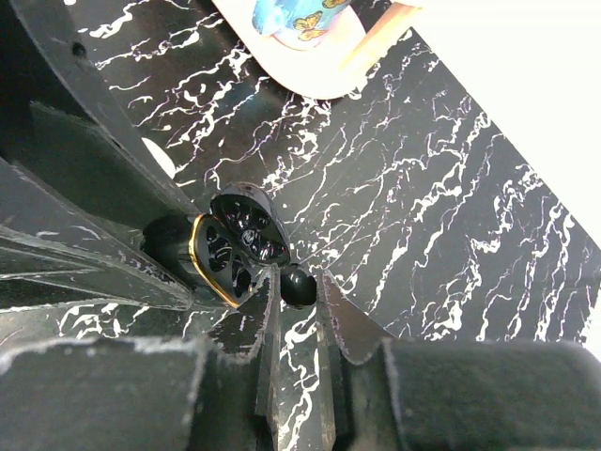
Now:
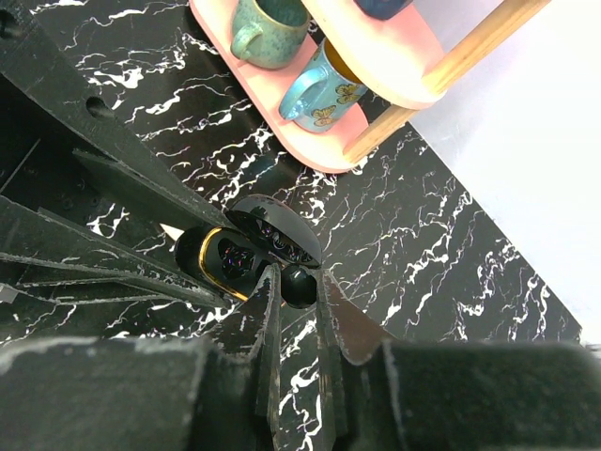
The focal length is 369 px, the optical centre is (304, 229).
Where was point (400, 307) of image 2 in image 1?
[406, 249]
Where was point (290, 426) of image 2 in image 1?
[286, 383]
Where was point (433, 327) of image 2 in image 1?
[443, 268]
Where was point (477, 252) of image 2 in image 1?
[494, 182]
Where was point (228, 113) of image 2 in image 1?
[194, 31]
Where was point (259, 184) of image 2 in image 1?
[238, 118]
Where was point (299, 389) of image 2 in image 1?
[294, 345]
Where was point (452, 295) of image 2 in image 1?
[465, 232]
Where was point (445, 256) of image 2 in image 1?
[458, 188]
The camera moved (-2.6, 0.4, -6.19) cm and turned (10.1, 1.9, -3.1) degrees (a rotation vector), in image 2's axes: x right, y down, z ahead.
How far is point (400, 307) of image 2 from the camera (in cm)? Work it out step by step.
In image 1: (406, 249)
Lens distortion: small
Without the rotation = (406, 249) rotated by (-10.1, -1.9, 3.1) degrees = (392, 320)
Shift in y = 320 - 307 = 13 px
Pixels from centre = 320 - 229 = 91 px
Depth = (focal length * move down - pixels from centre * move ahead) / shift = (369 * 0.4 - 91 * (-6.19)) / 13 = (147.6 - (-563.29)) / 13 = 710.89 / 13 = 54.7 cm
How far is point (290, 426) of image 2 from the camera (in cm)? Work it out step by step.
In image 1: (286, 383)
Lens distortion: small
Without the rotation = (286, 383) rotated by (-10.1, -1.9, 3.1) degrees = (260, 465)
Shift in y = 465 - 426 = 39 px
Pixels from centre = 465 - 229 = 236 px
Depth = (focal length * move down - pixels from centre * move ahead) / shift = (369 * 0.4 - 236 * (-6.19)) / 39 = (147.6 - (-1460.84)) / 39 = 1608.44 / 39 = 41.2 cm
